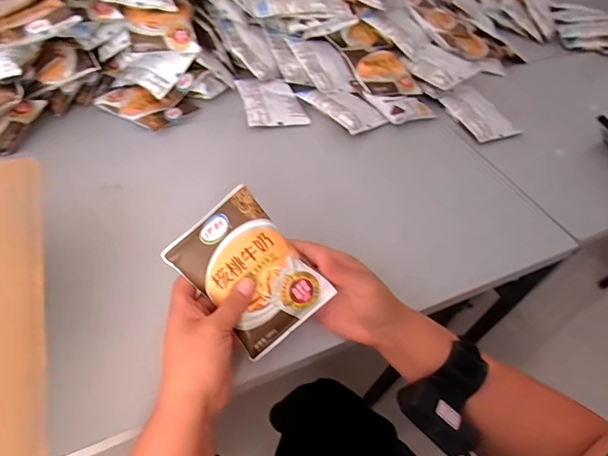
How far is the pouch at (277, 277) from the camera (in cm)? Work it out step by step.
Endpoints: (202, 216), (298, 326)
Physical size: about 13.5 cm
Size in the image = sqrt((298 - 202)^2 + (326 - 216)^2) = 146 px
Focal length: about 410 px
Distance from the camera = focal length * physical size / size in the image = 410 * 13.5 / 146 = 37.9 cm
